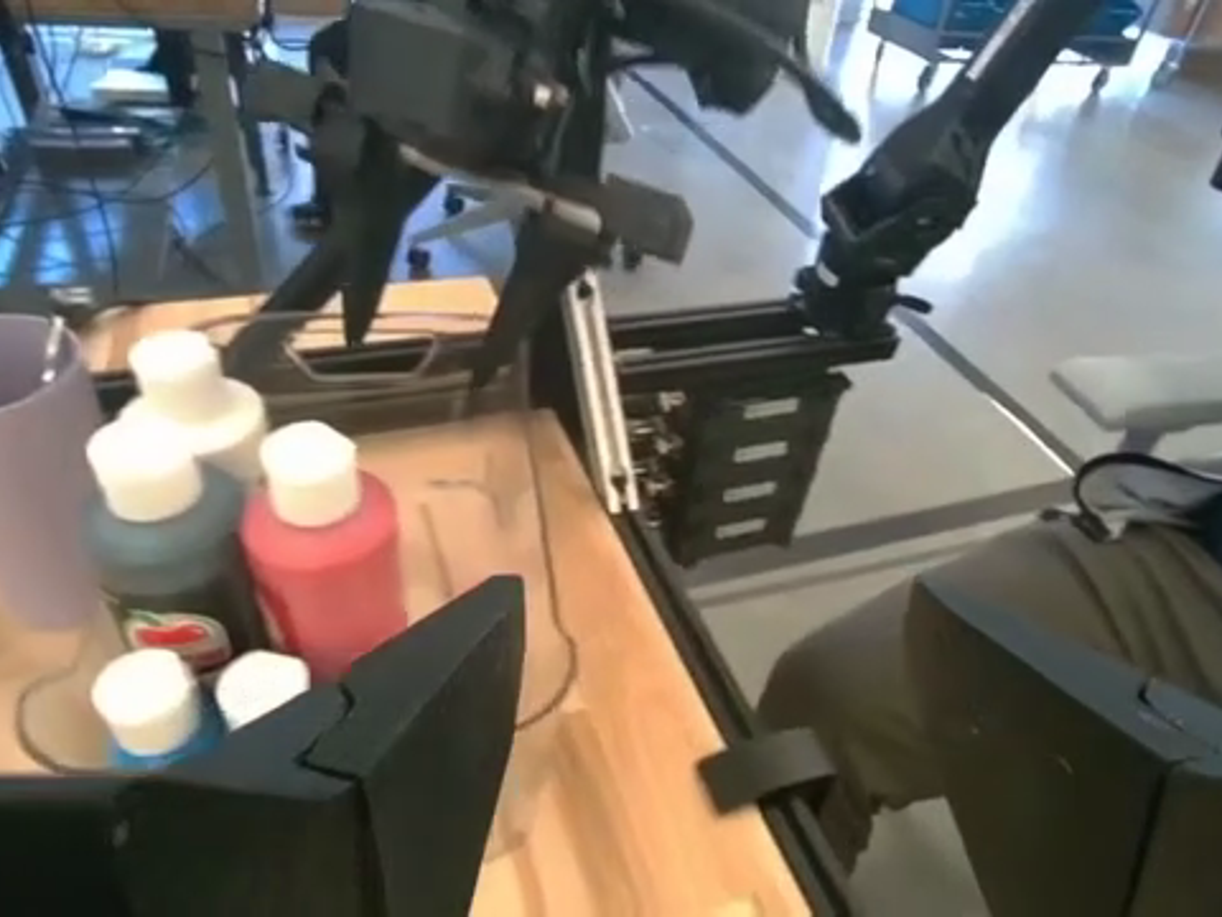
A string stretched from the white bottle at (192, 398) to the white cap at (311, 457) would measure 7 cm.
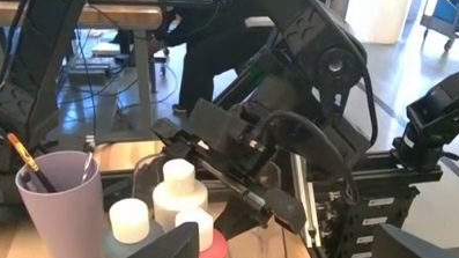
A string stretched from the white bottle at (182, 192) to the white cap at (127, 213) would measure 5 cm.
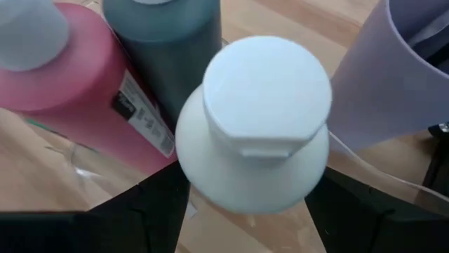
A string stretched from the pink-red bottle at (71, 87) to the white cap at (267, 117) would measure 7 cm.
